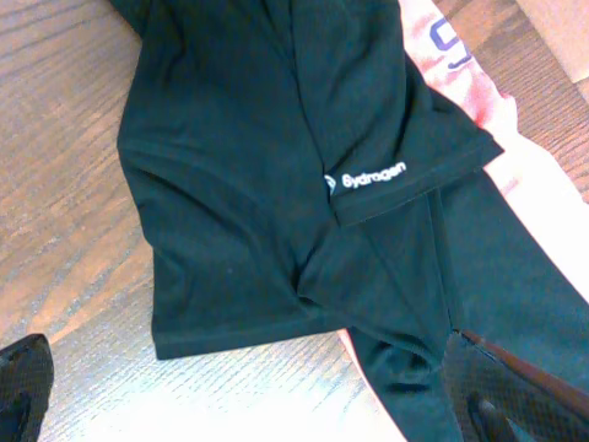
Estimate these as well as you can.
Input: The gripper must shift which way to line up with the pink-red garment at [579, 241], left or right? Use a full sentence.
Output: To center on the pink-red garment at [579, 241], the arm must translate right.
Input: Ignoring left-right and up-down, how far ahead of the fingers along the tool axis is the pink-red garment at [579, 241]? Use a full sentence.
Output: The forward distance from the fingertips along the approach axis to the pink-red garment at [579, 241] is 0.226 meters.
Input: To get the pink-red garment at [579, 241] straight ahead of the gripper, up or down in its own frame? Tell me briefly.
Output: Shift down.
